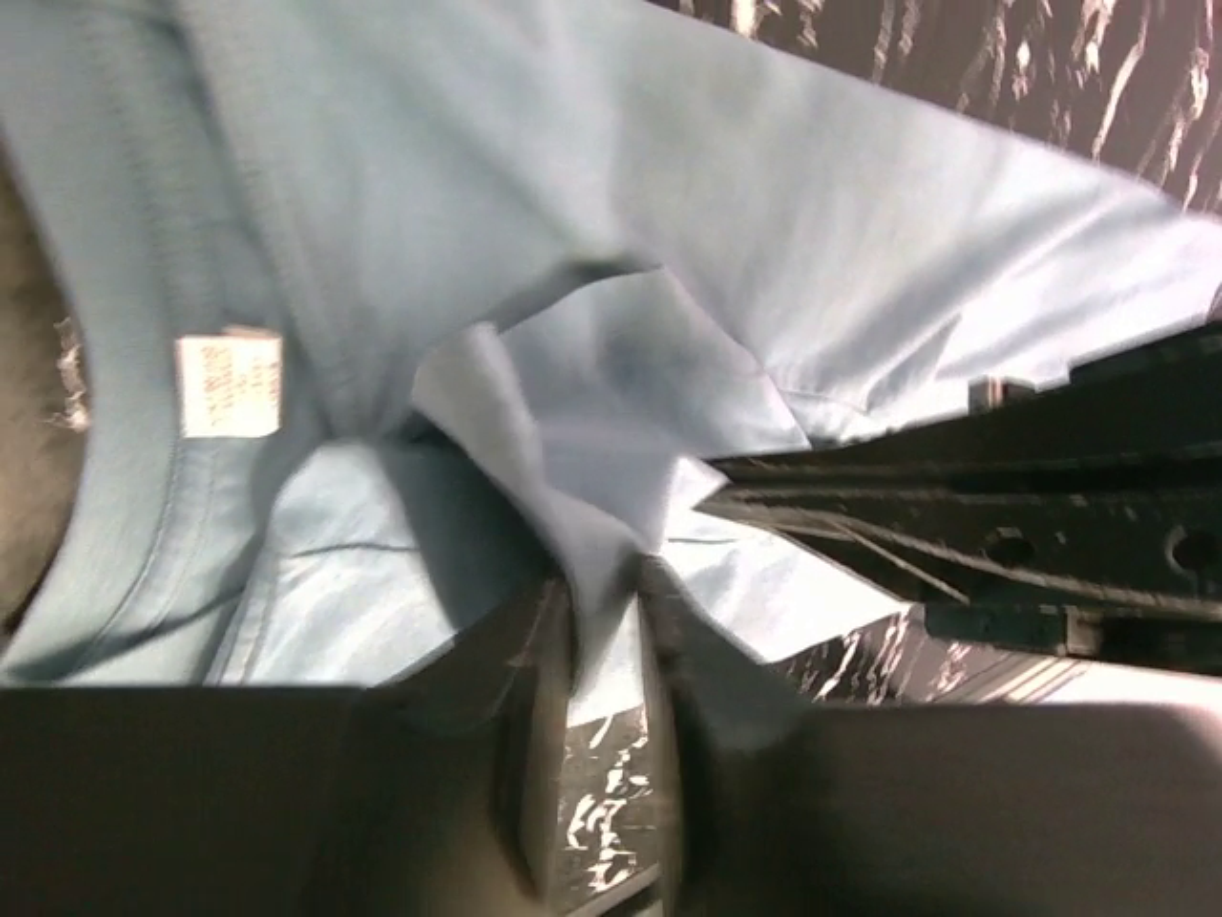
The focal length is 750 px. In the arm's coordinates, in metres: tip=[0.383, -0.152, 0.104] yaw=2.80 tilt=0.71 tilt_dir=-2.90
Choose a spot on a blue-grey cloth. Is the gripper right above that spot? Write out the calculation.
Blue-grey cloth: at (573, 459)
Spot straight below the gripper: (448, 430)
Error right in the picture ≈ 0.040 m
Error up in the picture ≈ -0.021 m
Picture right, in the arm's axes = (cos(yaw), sin(yaw)) = (cos(2.80), sin(2.80)) = (-0.942, 0.335)
Picture up, in the arm's axes = (-sin(yaw), cos(yaw)) = (-0.335, -0.942)
Move = error right × picture right + error up × picture up = 0.040 × (-0.942, 0.335) + (-0.021) × (-0.335, -0.942) = (-0.031, 0.033) m
Target = tip + move = (0.383, -0.152) + (-0.031, 0.033) = (0.352, -0.119) m
Length of the move = √((-0.031)² + 0.033²) = 0.045 m
Lined up (within 0.02 m)? 0.045 ≥ 0.02, so no
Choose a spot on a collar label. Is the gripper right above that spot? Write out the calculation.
Collar label: at (226, 360)
Spot straight below the gripper: (448, 430)
Error right in the picture ≈ -0.048 m
Error up in the picture ≈ 0.028 m
Picture right, in the arm's axes = (cos(yaw), sin(yaw)) = (cos(2.80), sin(2.80)) = (-0.942, 0.335)
Picture up, in the arm's axes = (-sin(yaw), cos(yaw)) = (-0.335, -0.942)
Move = error right × picture right + error up × picture up = -0.048 × (-0.942, 0.335) + 0.028 × (-0.335, -0.942) = (0.036, -0.042) m
Target = tip + move = (0.383, -0.152) + (0.036, -0.042) = (0.419, -0.194) m
Length of the move = √(0.036² + (-0.042)²) = 0.055 m
Lined up (within 0.02 m)? 0.055 ≥ 0.02, so no
